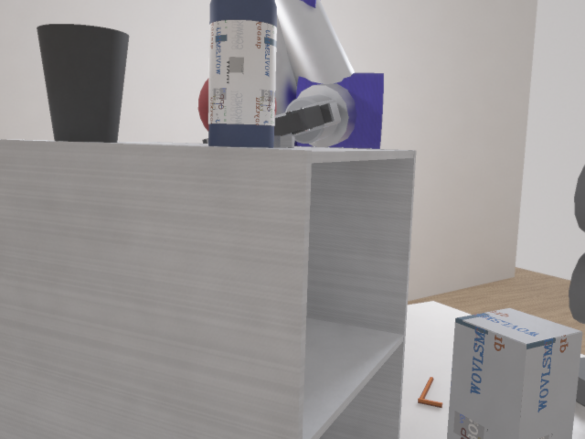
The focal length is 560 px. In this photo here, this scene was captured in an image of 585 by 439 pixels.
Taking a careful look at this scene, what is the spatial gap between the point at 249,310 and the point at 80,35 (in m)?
0.240

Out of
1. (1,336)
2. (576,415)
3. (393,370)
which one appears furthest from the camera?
(576,415)

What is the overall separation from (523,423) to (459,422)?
0.065 m

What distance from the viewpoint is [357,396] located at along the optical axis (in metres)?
0.529

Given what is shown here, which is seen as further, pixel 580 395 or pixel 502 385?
pixel 580 395

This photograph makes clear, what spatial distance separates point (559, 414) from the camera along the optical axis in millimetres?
462

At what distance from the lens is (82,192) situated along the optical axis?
352 mm

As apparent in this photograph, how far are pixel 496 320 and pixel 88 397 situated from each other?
332mm

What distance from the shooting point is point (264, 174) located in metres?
0.294

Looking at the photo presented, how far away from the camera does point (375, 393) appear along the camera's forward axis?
52.1cm

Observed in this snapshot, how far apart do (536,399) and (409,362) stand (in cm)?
44.6

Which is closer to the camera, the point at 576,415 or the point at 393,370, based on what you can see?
the point at 393,370

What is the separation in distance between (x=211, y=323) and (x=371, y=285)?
22.4 cm

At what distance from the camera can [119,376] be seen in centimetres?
35.6

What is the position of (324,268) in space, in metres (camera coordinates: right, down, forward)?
(0.030, 0.046, 0.529)

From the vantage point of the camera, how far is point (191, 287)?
0.323 m

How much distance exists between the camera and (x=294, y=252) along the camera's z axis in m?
0.292

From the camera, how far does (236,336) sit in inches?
12.34

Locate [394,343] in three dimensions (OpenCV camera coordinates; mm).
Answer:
(87, 106, 480)

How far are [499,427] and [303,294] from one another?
0.262 metres

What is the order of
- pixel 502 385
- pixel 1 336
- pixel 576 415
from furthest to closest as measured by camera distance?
pixel 576 415 > pixel 502 385 > pixel 1 336

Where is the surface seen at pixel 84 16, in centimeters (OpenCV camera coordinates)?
(-95.7, -93.6, 259.3)

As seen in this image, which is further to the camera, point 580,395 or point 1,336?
point 580,395
